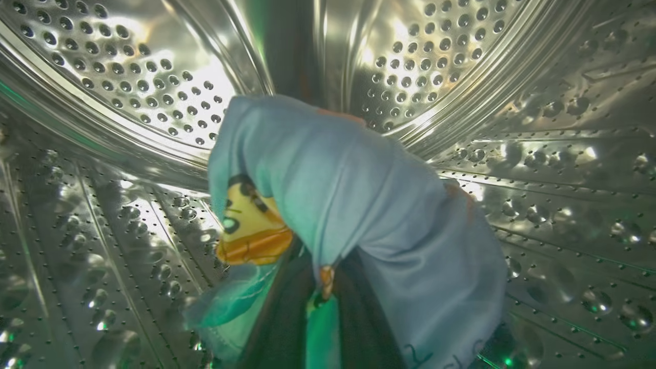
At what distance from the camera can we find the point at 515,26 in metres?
0.192

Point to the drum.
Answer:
[128,77]

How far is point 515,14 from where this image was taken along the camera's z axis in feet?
0.628

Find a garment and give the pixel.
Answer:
(359,205)

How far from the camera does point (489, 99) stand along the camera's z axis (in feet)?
0.727
